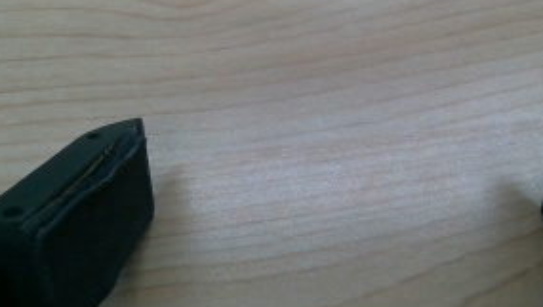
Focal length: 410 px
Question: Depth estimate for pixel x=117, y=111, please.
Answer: Close to 11.2 cm.

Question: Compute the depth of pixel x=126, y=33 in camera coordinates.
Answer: Maybe 12.1 cm.

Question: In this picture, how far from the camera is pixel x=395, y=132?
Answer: Looks like 10.3 cm.

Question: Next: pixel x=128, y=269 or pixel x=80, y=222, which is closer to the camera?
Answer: It looks like pixel x=80, y=222 is nearer.

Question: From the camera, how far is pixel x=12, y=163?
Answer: Maybe 10.9 cm.

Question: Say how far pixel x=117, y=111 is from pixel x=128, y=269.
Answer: Just about 4.1 cm.

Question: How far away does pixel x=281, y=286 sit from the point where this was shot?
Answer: Maybe 9.2 cm.

